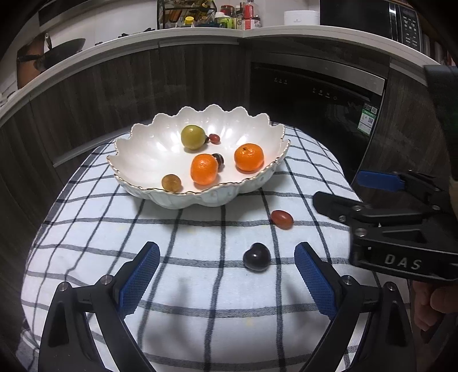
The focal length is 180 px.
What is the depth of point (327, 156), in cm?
32.2
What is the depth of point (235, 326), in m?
0.122
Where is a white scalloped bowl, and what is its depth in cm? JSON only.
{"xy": [137, 149], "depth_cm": 28.5}
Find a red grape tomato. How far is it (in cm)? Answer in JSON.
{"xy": [282, 219], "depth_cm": 19.9}
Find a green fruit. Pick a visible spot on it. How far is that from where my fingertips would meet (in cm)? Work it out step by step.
Where the fingertips would meet: at (226, 240), depth ≈ 13.1 cm
Green fruit: at (193, 136), depth ≈ 30.1 cm
Ahead = object depth - fingertip depth = 30.1 - 13.1 = 17.0 cm
Right of the fingertips ≈ -6.0 cm
Down from the fingertips ≈ -13.9 cm
Total distance = √(ahead² + right² + down²) = √(17.0² + (-6.0)² + (-13.9)²) = 22.8 cm
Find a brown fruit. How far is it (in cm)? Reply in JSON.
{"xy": [171, 182], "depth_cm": 22.9}
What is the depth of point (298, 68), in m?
0.450
